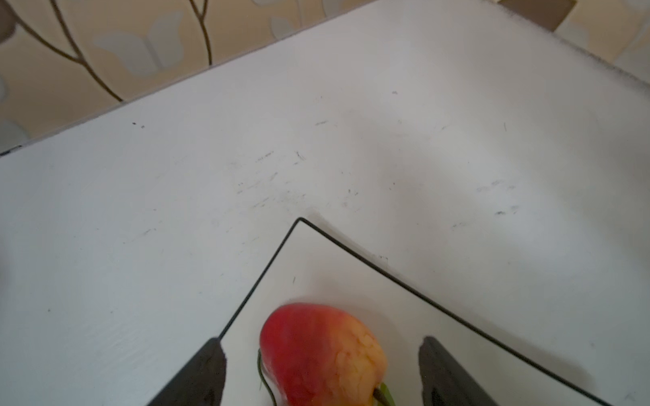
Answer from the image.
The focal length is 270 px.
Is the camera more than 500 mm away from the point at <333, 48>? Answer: no
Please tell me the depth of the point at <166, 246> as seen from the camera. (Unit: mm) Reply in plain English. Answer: Judging by eye, the point at <166, 246> is 216 mm from the camera.
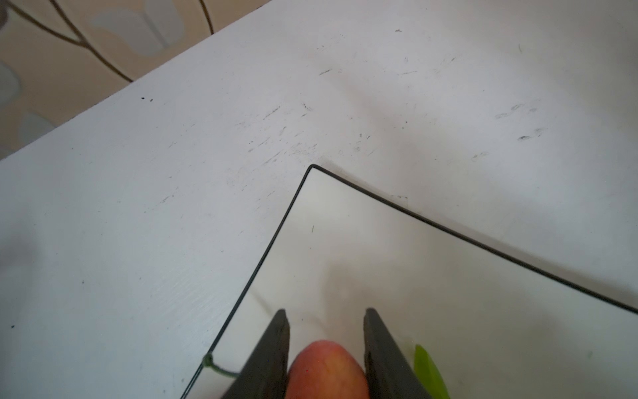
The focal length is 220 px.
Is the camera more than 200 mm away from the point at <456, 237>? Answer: no
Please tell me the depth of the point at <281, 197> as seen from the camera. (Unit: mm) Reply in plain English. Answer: Judging by eye, the point at <281, 197> is 178 mm from the camera.
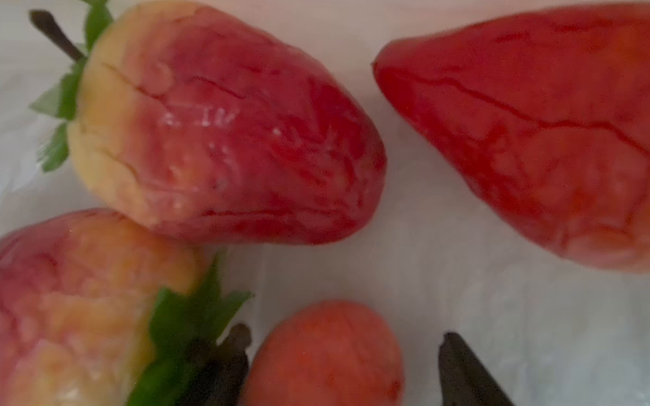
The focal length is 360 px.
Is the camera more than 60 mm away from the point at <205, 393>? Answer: yes
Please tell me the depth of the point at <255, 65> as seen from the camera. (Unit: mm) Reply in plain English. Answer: Judging by eye, the point at <255, 65> is 73 mm from the camera.
